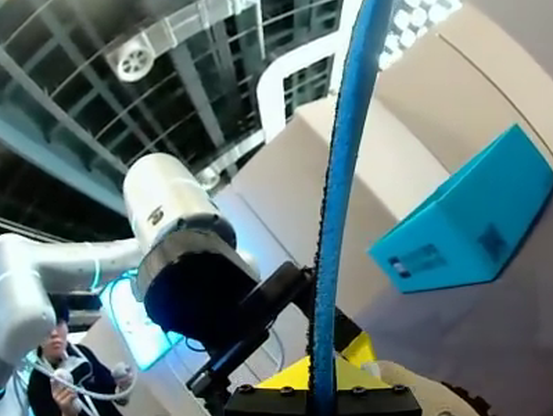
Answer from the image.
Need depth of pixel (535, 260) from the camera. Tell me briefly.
Estimated at 9.9 inches.
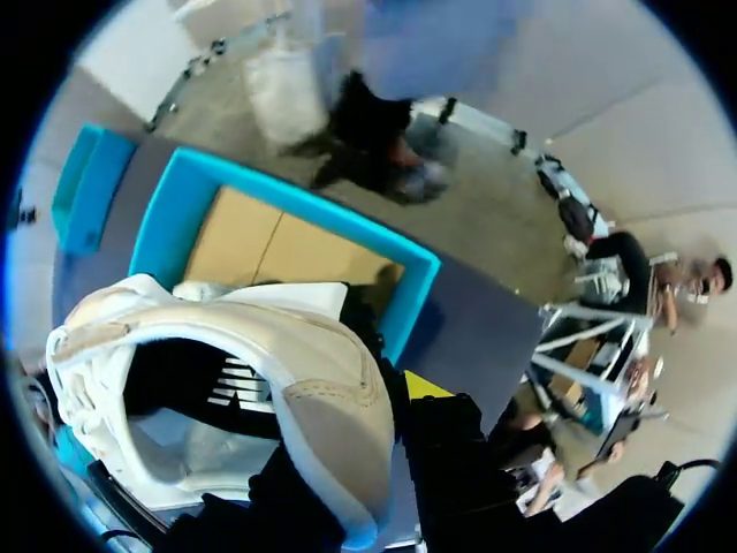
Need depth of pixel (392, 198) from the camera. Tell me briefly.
Estimated at 45.6 inches.
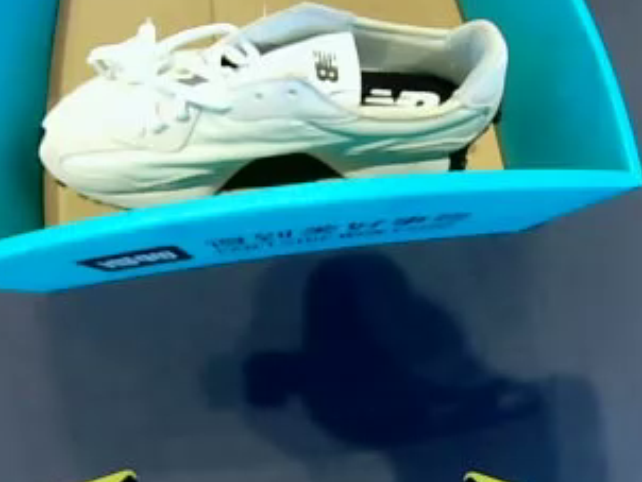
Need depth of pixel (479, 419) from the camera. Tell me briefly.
Estimated at 11.7 inches.
